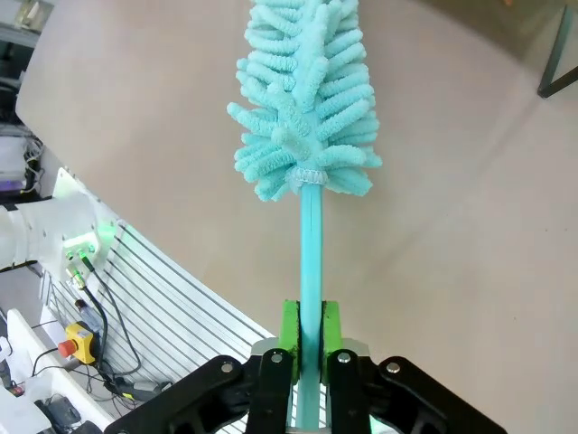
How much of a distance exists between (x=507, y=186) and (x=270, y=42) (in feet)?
0.908

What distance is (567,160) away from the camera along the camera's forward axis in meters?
0.252

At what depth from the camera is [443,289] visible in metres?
0.311

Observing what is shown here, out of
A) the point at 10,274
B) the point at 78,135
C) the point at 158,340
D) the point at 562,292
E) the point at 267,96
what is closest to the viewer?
the point at 267,96

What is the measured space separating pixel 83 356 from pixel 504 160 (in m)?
0.866

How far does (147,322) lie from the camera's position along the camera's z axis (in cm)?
61.0

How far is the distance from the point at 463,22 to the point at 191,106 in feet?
1.074

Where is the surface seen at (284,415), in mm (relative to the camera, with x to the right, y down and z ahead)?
(-1, 52, 79)

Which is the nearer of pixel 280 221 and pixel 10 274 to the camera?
pixel 280 221

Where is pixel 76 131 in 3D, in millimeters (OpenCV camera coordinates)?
(-336, -146, 427)

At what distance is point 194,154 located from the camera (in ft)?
1.216

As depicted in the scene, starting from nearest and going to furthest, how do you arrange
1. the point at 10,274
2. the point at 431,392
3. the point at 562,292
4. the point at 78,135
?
the point at 431,392
the point at 562,292
the point at 78,135
the point at 10,274

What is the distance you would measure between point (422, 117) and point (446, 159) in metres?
0.049

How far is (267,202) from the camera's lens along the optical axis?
0.353 m

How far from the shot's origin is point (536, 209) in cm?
27.1

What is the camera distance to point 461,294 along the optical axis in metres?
0.305

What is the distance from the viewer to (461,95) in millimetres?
280

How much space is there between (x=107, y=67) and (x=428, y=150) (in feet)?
1.474

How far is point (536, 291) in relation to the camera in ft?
0.914

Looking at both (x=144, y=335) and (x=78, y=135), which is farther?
(x=144, y=335)

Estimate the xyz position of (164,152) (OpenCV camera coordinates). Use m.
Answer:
(-0.154, -0.089, 0.382)

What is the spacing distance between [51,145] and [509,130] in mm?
666
